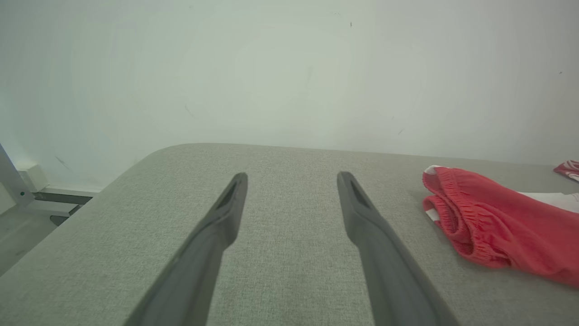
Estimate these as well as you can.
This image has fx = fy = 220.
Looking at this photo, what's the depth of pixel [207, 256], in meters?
around 0.068 meters
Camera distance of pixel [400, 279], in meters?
around 0.062 meters
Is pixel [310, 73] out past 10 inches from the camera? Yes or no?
yes
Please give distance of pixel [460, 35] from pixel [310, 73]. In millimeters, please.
around 364 millimeters
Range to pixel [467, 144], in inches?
around 24.6 inches
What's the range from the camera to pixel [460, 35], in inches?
around 19.6 inches
